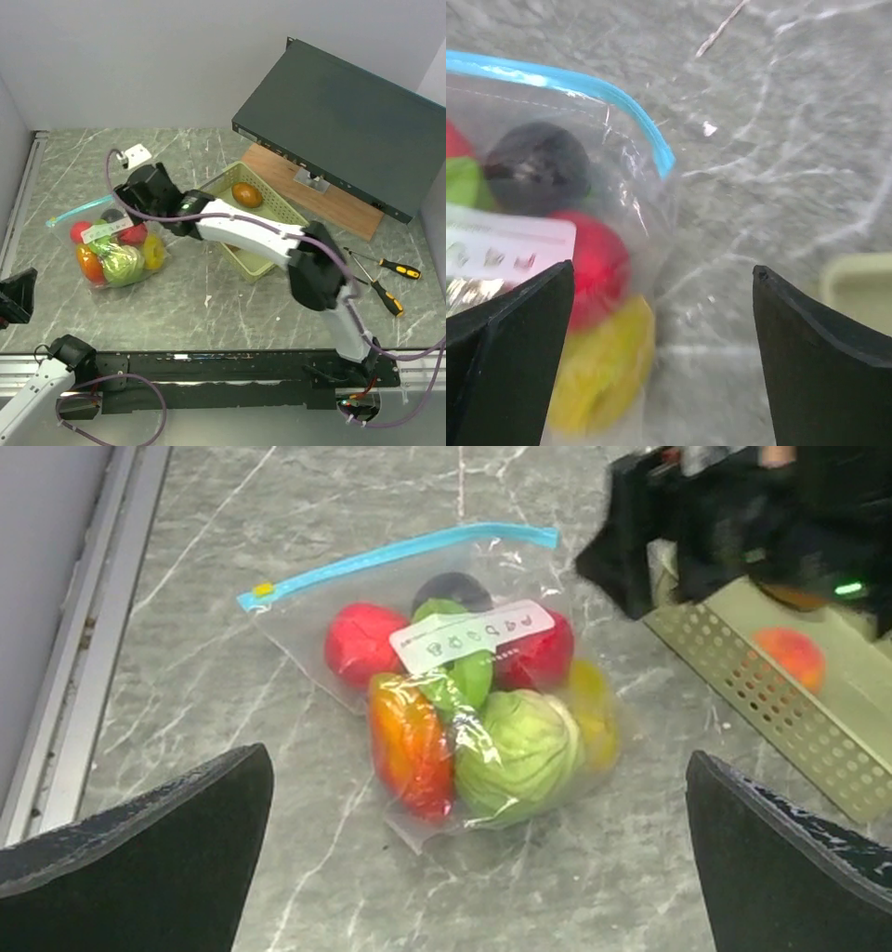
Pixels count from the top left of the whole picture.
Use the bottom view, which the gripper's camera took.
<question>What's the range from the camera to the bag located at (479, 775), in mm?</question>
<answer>482 millimetres</answer>
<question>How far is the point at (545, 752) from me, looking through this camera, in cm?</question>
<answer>48.0 centimetres</answer>
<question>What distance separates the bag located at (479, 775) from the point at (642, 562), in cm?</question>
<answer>17.4 centimetres</answer>
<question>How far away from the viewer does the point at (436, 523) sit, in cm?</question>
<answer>70.3 centimetres</answer>
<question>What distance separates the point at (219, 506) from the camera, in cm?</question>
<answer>67.6 centimetres</answer>
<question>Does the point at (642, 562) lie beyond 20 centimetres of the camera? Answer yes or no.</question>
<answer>Yes</answer>
